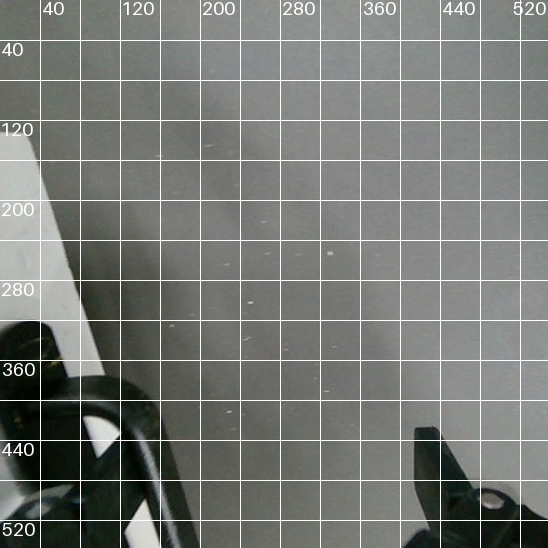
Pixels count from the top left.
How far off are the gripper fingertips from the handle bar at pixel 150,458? about 1.9 inches
